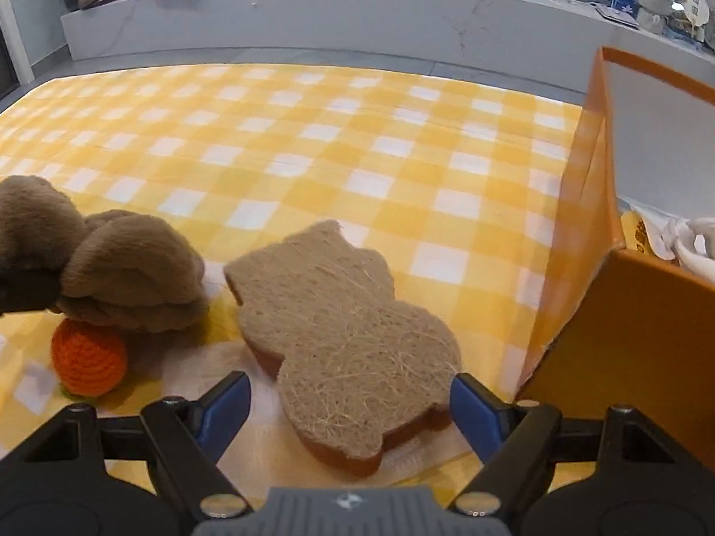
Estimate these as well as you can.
Would sliding the bear-shaped brown fibre sponge a little rightward in the image bring it nearer to the plush?
1. no
2. yes
1

From the viewpoint of someone standing in front of the camera but facing away from the lens, on which side, left or right, does the plush sit relative to the bear-shaped brown fibre sponge?
1. left
2. right
1

